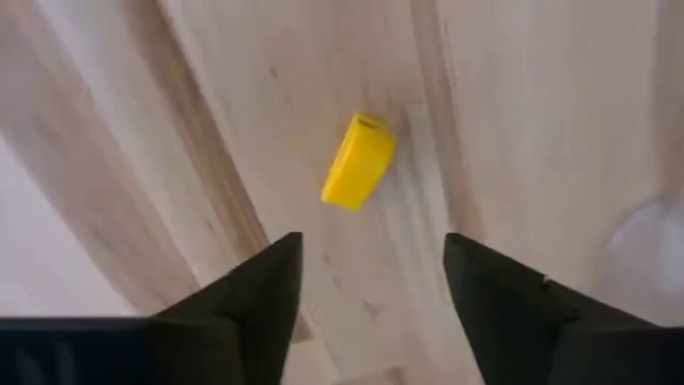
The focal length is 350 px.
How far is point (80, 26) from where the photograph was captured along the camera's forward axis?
0.130 meters

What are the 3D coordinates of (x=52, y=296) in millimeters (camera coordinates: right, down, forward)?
(-155, 54, 182)

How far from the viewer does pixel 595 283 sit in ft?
0.622

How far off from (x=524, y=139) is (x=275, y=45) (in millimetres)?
114

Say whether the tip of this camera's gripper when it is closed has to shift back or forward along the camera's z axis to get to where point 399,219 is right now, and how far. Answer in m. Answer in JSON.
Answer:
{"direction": "forward", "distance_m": 0.060}

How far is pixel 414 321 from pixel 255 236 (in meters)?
0.101

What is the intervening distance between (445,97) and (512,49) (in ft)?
0.104

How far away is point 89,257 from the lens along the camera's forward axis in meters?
0.173

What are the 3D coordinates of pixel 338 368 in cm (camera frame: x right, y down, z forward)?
(-0.4, 10.6, 21.1)

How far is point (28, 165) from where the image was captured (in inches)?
5.98

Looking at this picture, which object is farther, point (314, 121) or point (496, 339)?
point (314, 121)

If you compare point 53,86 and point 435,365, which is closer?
point 53,86

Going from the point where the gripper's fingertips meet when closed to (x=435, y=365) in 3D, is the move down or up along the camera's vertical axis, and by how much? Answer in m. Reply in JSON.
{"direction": "down", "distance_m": 0.086}

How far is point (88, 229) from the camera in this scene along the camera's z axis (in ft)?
0.545

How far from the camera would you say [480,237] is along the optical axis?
0.175 meters

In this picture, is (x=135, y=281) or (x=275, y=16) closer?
(x=275, y=16)

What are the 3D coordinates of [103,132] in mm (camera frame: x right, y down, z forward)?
(-103, -27, 147)

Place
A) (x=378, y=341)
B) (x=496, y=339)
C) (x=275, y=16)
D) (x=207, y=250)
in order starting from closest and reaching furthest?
(x=496, y=339) < (x=275, y=16) < (x=207, y=250) < (x=378, y=341)

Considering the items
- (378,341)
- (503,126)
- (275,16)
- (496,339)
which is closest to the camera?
(496,339)

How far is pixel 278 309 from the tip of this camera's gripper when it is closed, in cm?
4.0

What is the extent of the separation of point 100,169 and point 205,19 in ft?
0.269

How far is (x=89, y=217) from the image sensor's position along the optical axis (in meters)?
0.163

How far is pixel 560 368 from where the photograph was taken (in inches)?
2.31

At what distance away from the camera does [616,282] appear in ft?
0.623

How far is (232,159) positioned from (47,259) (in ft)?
0.367

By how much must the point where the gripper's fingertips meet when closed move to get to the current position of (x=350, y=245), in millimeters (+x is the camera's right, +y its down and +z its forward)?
(-7, 6, 65)

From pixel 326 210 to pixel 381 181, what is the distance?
0.096ft
